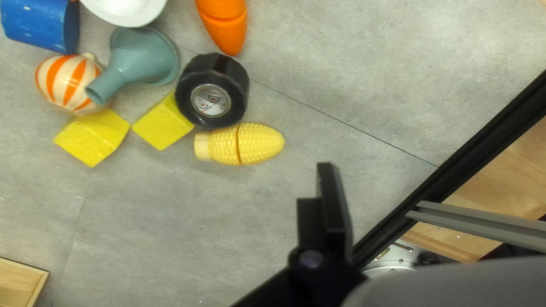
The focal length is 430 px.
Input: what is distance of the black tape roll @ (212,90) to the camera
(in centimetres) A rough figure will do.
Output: ~33 centimetres
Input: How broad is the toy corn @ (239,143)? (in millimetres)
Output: ~36 millimetres
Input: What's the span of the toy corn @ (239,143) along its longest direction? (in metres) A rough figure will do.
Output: ~0.08 metres
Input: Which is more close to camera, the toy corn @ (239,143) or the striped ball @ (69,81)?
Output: the striped ball
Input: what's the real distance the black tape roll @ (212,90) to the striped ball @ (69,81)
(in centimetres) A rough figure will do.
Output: ~10 centimetres
